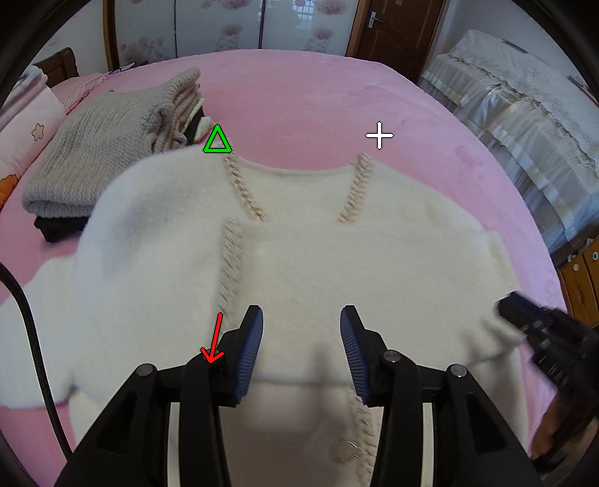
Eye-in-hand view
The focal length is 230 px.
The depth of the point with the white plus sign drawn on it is 35.8 cm.
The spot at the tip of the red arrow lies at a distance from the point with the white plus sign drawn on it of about 42.0 cm.
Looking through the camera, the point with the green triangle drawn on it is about 28.5 cm away.
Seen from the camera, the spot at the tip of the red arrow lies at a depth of 7.3 cm.
